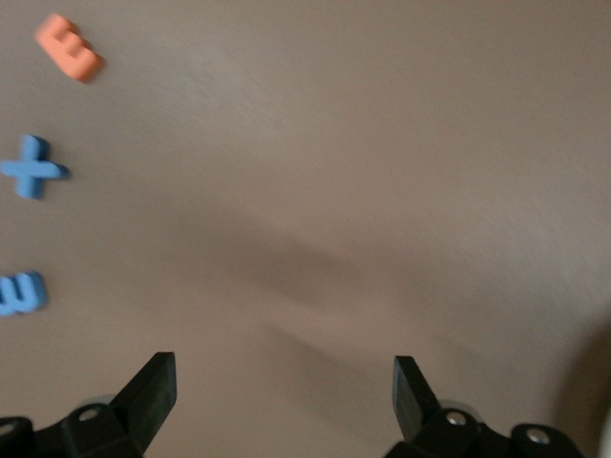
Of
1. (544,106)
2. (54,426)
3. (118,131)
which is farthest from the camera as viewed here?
(118,131)

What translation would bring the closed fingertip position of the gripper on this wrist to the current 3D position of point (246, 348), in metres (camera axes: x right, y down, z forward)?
(-0.028, 0.010, 0.067)

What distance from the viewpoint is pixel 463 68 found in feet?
0.643

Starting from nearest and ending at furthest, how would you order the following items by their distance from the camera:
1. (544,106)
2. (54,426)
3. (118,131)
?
(54,426) < (544,106) < (118,131)

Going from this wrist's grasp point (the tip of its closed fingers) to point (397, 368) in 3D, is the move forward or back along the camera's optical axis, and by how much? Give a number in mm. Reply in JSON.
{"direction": "back", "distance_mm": 23}

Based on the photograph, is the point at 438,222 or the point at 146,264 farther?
the point at 146,264

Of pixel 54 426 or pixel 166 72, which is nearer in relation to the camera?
pixel 54 426

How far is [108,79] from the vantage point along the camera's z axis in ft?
0.710

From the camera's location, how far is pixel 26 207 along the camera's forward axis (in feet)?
0.766

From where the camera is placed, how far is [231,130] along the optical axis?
0.699 ft

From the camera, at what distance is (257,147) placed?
0.213 m

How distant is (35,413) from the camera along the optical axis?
254mm

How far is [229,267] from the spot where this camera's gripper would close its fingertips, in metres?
0.082

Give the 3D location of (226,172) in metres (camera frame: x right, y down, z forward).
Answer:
(-0.048, -0.036, 0.217)

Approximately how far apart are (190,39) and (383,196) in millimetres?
141

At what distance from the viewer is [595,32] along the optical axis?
0.188 meters

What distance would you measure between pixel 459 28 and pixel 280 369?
0.220 meters

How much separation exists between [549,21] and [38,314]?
1.142ft

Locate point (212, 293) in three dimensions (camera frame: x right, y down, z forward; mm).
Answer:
(-59, 37, 228)

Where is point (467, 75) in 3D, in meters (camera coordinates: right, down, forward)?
(0.085, -0.084, 0.196)

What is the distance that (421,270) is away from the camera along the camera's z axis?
213mm

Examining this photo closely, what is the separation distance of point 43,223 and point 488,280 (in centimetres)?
27.5

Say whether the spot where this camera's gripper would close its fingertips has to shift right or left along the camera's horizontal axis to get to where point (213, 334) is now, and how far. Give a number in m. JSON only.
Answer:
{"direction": "left", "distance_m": 0.049}

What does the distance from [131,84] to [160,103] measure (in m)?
0.021

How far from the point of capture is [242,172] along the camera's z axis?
0.216m

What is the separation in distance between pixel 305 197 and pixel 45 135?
0.165 metres

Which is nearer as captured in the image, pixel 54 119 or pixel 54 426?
pixel 54 426
